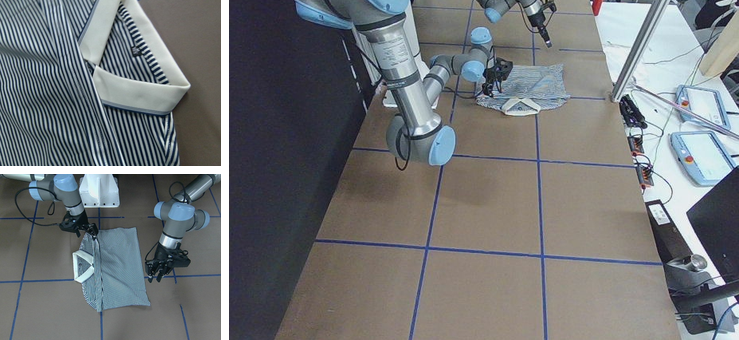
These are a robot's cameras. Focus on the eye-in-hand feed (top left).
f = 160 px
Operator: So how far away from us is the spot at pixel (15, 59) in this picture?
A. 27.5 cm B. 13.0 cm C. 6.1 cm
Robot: A.
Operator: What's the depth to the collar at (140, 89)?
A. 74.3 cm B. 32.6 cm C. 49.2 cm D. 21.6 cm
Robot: D.
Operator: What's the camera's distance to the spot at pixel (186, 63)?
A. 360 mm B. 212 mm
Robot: B.
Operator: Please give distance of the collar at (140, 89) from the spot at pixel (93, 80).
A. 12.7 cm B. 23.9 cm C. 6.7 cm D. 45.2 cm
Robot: C.
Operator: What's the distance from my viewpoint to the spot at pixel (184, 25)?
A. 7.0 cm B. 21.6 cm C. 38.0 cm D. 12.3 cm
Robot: B.
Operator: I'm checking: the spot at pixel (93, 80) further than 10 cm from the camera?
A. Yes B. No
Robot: A.
